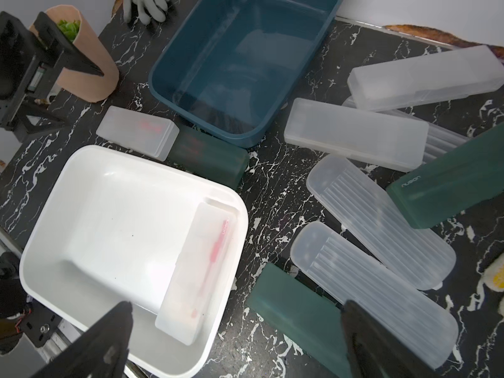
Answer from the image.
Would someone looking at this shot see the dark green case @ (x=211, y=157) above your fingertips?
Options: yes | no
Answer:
yes
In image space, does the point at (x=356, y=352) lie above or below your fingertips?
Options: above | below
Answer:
below
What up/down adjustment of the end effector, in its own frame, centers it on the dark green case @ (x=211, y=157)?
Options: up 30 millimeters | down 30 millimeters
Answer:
down 30 millimeters
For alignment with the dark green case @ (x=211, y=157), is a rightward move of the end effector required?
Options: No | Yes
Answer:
No
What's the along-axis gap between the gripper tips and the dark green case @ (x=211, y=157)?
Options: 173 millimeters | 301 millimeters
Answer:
301 millimeters
